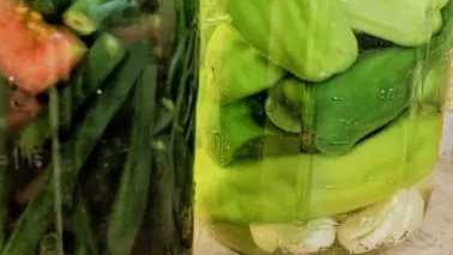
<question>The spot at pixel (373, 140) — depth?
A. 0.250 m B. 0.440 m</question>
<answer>B.</answer>
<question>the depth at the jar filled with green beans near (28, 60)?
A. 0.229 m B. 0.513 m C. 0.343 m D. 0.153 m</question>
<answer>C.</answer>
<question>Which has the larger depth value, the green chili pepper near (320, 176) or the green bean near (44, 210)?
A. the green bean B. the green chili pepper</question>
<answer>B.</answer>
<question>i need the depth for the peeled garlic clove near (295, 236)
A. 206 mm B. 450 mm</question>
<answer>B.</answer>
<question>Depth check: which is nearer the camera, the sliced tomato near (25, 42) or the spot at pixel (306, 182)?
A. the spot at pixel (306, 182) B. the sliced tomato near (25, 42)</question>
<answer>B.</answer>
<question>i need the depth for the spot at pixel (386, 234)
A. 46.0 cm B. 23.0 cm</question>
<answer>A.</answer>
